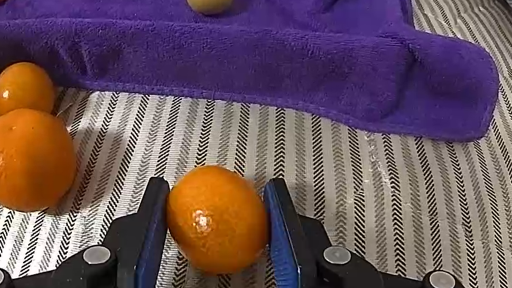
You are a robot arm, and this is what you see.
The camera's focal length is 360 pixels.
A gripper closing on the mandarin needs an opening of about 2.8 cm.
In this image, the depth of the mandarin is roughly 9.4 cm.
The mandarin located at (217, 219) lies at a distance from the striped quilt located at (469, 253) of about 10.0 cm.
